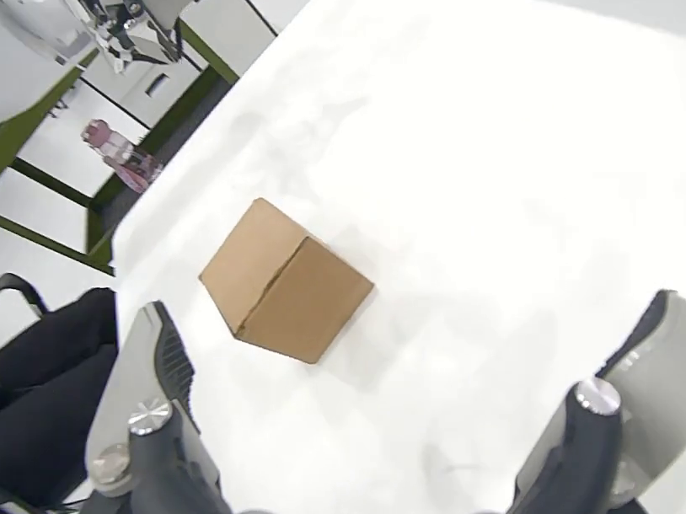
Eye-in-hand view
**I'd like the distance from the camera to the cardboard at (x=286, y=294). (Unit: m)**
0.271 m

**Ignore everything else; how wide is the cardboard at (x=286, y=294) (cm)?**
11.1 cm

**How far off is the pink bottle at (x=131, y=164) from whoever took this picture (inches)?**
40.6 in

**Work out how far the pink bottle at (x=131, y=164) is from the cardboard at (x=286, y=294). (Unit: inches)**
40.2 in

